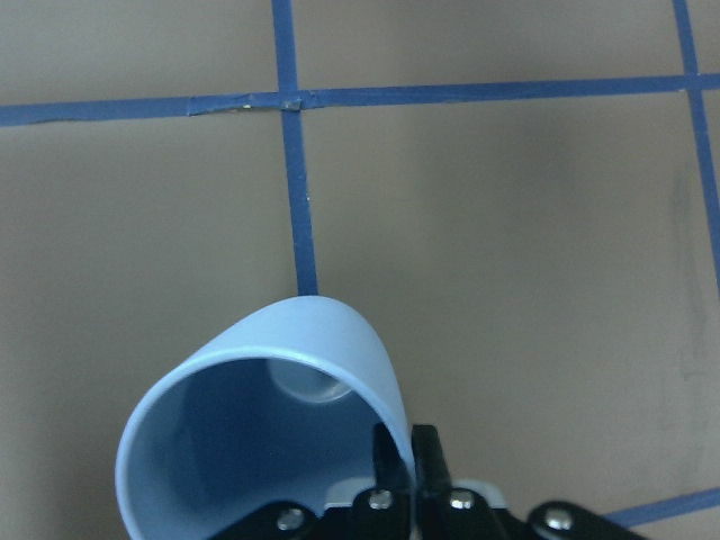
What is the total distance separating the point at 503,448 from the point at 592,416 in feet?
0.175

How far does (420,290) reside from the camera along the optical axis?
0.267 m

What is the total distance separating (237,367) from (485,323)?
0.428 feet

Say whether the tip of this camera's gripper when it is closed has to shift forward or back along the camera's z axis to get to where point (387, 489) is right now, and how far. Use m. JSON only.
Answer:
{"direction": "back", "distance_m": 0.043}

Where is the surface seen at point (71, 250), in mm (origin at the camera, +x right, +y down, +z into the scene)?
(-135, -9, 238)

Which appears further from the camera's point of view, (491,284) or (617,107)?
(617,107)

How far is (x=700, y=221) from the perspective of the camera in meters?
0.301

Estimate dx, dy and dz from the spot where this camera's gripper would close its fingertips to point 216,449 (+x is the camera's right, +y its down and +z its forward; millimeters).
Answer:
(-64, 5, 22)

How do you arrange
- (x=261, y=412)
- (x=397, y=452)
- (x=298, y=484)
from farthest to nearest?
(x=261, y=412) > (x=298, y=484) > (x=397, y=452)

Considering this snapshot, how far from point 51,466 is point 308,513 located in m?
0.181

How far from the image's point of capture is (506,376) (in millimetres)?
272

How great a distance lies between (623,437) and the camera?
28.2 cm

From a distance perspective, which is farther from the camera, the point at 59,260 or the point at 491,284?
the point at 491,284

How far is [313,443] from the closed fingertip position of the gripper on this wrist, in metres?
0.059

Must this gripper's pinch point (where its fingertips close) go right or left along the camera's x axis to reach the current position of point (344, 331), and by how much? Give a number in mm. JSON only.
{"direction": "left", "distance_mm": 19}

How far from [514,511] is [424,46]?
24.8cm

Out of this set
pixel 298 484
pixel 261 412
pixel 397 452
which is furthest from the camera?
pixel 261 412

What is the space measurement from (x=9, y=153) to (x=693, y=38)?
0.375 meters

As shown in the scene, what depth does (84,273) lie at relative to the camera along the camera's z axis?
23.9 centimetres

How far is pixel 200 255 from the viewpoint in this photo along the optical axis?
24.9cm

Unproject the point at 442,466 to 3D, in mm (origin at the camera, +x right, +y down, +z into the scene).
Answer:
(20, 50, 131)

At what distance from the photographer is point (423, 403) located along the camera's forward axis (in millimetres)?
263

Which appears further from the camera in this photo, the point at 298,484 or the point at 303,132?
the point at 303,132

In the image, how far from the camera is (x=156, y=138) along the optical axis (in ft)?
0.815

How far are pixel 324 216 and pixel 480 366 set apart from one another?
0.366ft

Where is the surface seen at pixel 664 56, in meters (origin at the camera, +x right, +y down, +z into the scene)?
(0.176, -0.125, 0.304)

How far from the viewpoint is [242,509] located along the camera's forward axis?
17.4 cm
